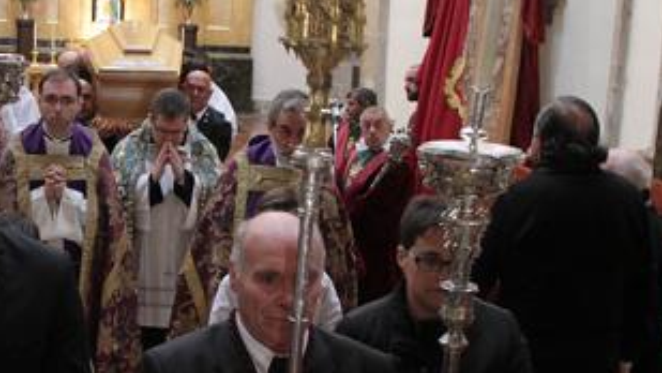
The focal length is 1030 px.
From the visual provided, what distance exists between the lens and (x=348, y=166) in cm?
567

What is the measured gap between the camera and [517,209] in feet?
11.1

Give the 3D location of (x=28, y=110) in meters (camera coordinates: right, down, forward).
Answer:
(-1.98, -0.50, 6.55)

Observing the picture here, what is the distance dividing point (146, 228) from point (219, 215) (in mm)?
500

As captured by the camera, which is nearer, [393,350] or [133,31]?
[393,350]

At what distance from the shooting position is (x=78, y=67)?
718 centimetres

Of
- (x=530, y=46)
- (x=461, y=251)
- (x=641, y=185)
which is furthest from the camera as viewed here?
(x=530, y=46)

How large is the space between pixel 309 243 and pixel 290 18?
1001mm

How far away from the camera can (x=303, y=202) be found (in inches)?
68.1

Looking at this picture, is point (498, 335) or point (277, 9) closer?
point (498, 335)

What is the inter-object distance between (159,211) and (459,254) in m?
3.07

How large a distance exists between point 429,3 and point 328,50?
8324mm

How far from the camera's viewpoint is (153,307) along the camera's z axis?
495cm

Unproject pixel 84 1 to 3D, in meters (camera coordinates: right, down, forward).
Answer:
(-4.58, -3.46, 18.71)

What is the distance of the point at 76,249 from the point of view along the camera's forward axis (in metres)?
4.51

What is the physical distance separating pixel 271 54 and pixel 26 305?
56.8 ft

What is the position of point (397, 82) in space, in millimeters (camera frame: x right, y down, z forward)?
(821, -1309, 13076)

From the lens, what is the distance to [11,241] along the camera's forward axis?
204cm

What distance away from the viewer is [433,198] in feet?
8.65

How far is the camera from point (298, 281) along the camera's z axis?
5.57 ft

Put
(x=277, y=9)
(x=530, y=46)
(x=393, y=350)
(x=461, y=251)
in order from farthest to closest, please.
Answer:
(x=277, y=9)
(x=530, y=46)
(x=393, y=350)
(x=461, y=251)

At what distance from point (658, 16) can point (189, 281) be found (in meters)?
6.73

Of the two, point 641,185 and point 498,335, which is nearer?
point 498,335
